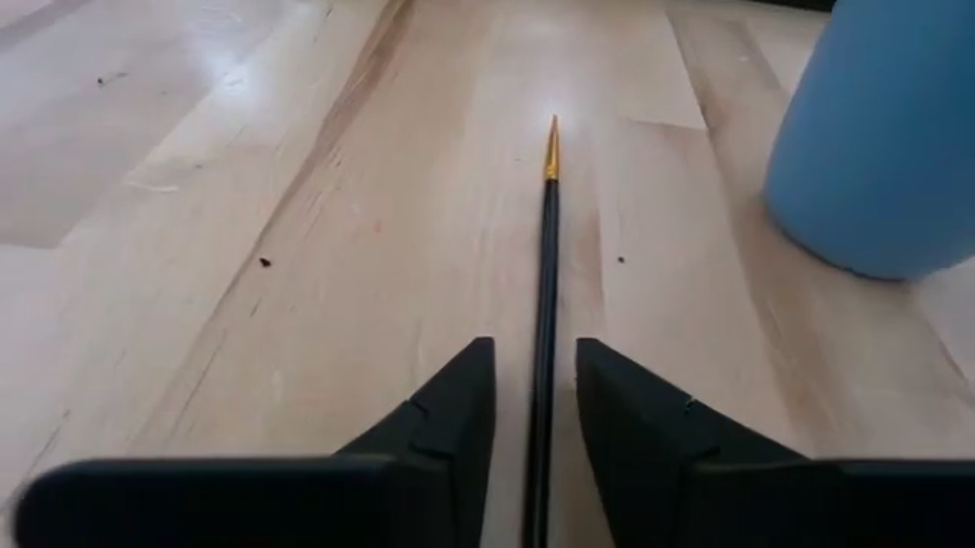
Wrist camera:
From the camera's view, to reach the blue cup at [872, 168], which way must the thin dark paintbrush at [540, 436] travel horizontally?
Right.
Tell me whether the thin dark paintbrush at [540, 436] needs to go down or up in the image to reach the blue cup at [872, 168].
Up.
